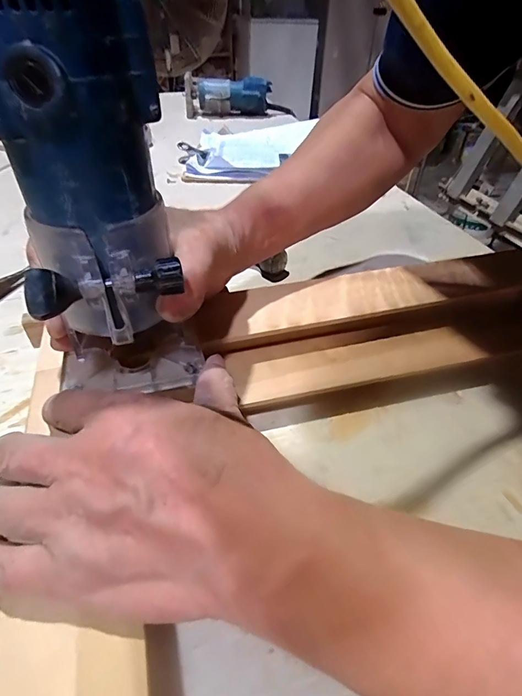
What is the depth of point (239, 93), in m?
0.964
